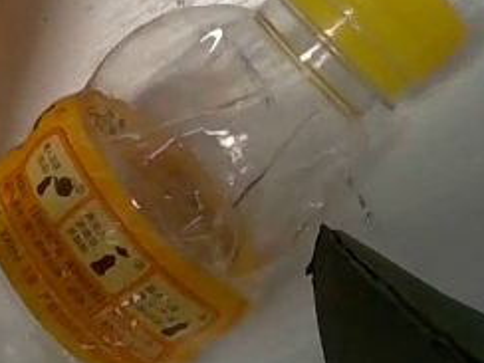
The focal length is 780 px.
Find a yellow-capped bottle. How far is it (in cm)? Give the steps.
Position in the image: (139, 221)
Endpoints: (29, 137), (236, 323)
Span in the image = √((236 - 29)² + (323 - 137)²) = 278 px
Physical span ≈ 5.0 cm
Distance = focal length × physical span / span in the image = 780 × 5.0 / 278 = 14.0 cm
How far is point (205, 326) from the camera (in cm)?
13.5
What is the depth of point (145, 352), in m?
0.13
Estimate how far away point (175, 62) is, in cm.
14.5
